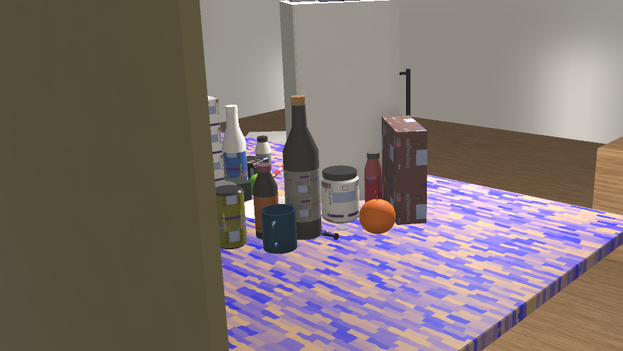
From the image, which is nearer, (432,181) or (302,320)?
(302,320)

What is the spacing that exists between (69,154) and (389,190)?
35.93 inches

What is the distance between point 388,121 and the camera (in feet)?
4.97

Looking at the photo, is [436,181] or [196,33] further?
[436,181]

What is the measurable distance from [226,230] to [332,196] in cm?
25.7

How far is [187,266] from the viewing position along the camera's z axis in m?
0.61

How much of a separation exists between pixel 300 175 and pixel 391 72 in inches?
14.80

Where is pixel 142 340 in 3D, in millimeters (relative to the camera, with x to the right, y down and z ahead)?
(-181, 176, 708)

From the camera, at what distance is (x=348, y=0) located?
1.58m

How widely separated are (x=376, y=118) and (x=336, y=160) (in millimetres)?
141

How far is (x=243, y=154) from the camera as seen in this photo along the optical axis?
169.1 cm

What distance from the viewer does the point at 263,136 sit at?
1.85 m

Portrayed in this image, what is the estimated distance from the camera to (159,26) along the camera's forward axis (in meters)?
0.55

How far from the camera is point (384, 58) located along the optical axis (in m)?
1.55

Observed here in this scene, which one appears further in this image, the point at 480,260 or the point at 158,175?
the point at 480,260

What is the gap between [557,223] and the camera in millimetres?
1434

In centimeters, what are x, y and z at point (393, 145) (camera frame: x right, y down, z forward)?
(17.9, -6.6, 145.1)

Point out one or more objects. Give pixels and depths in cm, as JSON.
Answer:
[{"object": "bottle", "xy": [233, 146], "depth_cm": 167.1}, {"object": "can", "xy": [231, 216], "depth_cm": 134.7}, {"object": "jar", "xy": [340, 194], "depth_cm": 146.3}]
